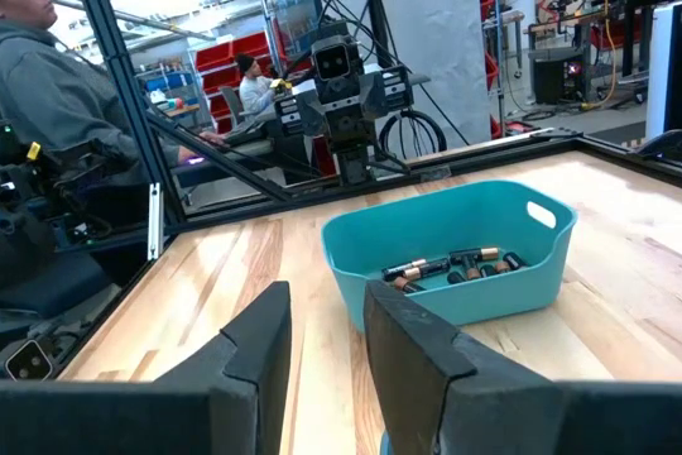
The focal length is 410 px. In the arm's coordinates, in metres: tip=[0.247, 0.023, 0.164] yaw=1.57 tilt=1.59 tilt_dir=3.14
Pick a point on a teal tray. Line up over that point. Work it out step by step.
Teal tray: pixel (498, 214)
Spot straight below the gripper: below the image
Gap right in the image ≈ 0.186 m
Gap up in the image ≈ 0.315 m
Image right, in the arm's axes = (cos(yaw), sin(yaw)) = (cos(1.57), sin(1.57)) = (0.001, 1.000)
Image up, in the arm's axes = (-sin(yaw), cos(yaw)) = (-1.000, 0.001)
Move = gap right · image right + gap up · image up = 0.186 · (0.001, 1.000) + 0.315 · (-1.000, 0.001) = (-0.315, 0.186) m
Goal = tip + move = (0.247, 0.023) + (-0.315, 0.186) = (-0.068, 0.209) m
Length of the move = √((-0.315)² + 0.186²) = 0.366 m
Already lined up (within 0.02 m)? 0.366 ≥ 0.02, so no
